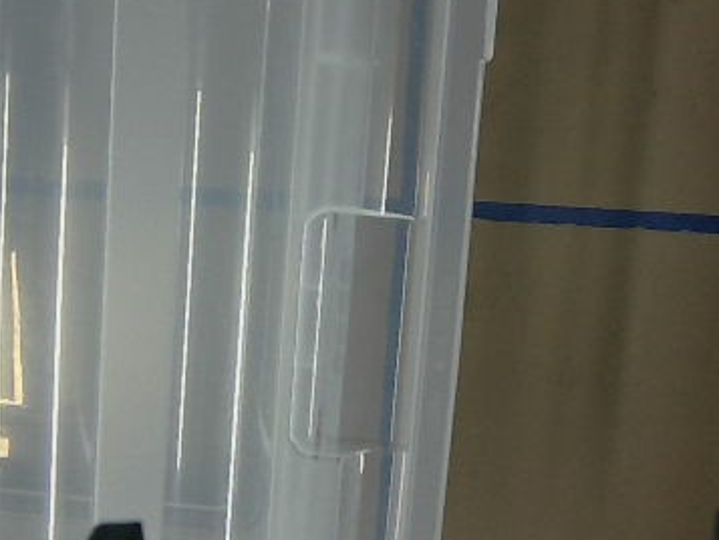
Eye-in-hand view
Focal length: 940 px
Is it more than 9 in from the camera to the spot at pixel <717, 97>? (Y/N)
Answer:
Y
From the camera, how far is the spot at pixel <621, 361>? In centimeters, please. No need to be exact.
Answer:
50 cm or so.
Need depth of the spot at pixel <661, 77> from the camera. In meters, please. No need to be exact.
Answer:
That's 0.47 m.
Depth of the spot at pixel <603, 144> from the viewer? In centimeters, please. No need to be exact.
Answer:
48 cm from the camera.
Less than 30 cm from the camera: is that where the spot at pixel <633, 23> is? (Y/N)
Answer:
N
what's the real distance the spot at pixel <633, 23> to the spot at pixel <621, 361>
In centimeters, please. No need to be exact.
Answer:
Around 18 cm, point to point.
